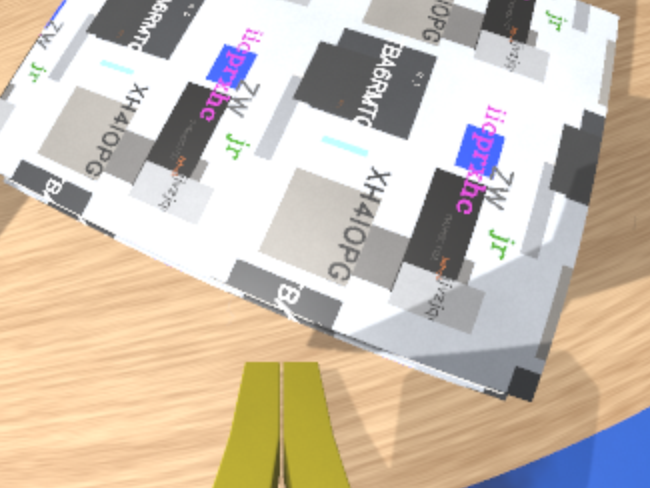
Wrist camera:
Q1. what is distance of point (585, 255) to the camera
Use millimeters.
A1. 160 millimeters

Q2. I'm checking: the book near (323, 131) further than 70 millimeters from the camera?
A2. Yep

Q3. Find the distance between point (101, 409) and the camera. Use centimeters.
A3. 15.4 centimeters

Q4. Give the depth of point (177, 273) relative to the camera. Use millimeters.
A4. 164 millimeters

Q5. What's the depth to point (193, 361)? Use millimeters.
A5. 158 millimeters

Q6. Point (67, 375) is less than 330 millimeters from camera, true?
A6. Yep

